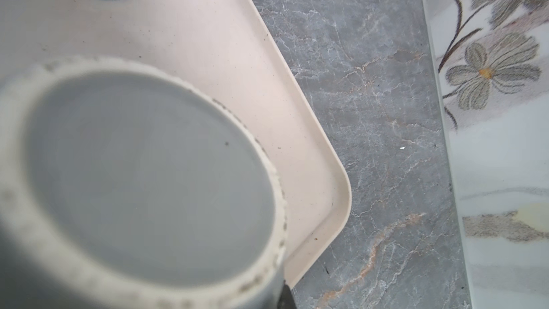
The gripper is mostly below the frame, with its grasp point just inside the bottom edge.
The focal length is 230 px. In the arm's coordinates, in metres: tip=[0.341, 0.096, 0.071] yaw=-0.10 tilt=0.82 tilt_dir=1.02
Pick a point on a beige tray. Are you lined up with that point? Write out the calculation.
Beige tray: pixel (191, 27)
Going straight down, the gripper lands at: (230, 278)
Gap right in the picture ≈ -0.039 m
Gap up in the picture ≈ 0.162 m
Picture right, in the arm's axes = (cos(yaw), sin(yaw)) = (cos(-0.10), sin(-0.10)) = (0.995, -0.100)
Picture up, in the arm's axes = (-sin(yaw), cos(yaw)) = (0.100, 0.995)
Move = gap right × picture right + gap up × picture up = -0.039 × (0.995, -0.100) + 0.162 × (0.100, 0.995) = (-0.023, 0.165) m
Goal = tip + move = (0.341, 0.096) + (-0.023, 0.165) = (0.318, 0.261) m
Distance to move = √((-0.023)² + 0.165²) = 0.167 m
Lined up (within 0.02 m)? 0.167 ≥ 0.02, so no
